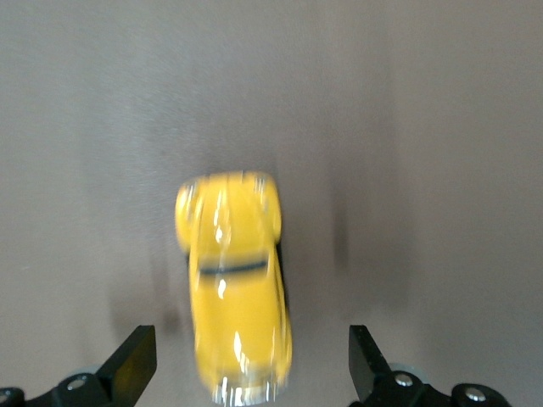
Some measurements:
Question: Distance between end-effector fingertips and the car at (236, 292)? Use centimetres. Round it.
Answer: Approximately 4 centimetres

